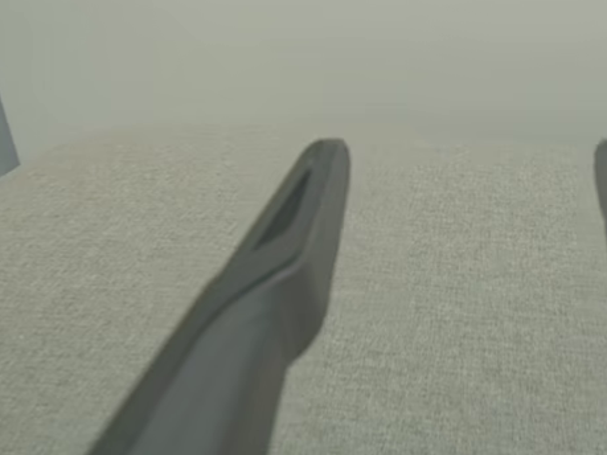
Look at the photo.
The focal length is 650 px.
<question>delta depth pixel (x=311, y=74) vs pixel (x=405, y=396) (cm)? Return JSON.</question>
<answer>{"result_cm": 52.4}</answer>
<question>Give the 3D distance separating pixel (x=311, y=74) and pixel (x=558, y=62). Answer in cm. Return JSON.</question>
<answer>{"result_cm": 29.3}</answer>
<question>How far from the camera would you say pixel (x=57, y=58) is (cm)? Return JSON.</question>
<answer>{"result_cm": 90.1}</answer>
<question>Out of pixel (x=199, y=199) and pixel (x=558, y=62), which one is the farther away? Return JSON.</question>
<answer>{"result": "pixel (x=558, y=62)"}</answer>
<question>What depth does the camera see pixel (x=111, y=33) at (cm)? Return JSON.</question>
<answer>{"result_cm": 85.0}</answer>
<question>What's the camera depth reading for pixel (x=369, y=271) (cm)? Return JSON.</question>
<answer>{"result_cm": 32.8}</answer>
